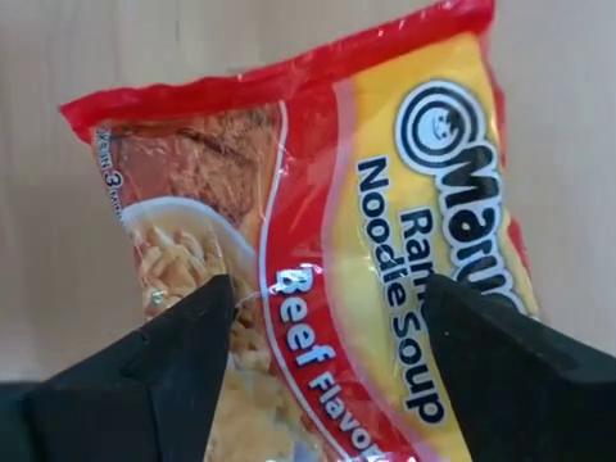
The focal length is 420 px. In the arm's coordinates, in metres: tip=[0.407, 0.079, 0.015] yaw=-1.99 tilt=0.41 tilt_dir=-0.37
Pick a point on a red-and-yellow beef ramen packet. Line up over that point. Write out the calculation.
Red-and-yellow beef ramen packet: at (325, 244)
Where the gripper would land: (325, 302)
Offset right in the image ≈ 0.000 m
Offset up in the image ≈ 0.015 m
Image right, in the arm's axes = (cos(yaw), sin(yaw)) = (cos(-1.99), sin(-1.99)) = (-0.407, -0.913)
Image up, in the arm's axes = (-sin(yaw), cos(yaw)) = (0.913, -0.407)
Move = offset right × image right + offset up × image up = 0.000 × (-0.407, -0.913) + 0.015 × (0.913, -0.407) = (0.014, -0.006) m
Goal = tip + move = (0.407, 0.079) + (0.014, -0.006) = (0.421, 0.073) m
Distance to move = √(0.014² + (-0.006)²) = 0.015 m
Lined up before the move (within 0.02 m)? 0.015 < 0.02, so yes
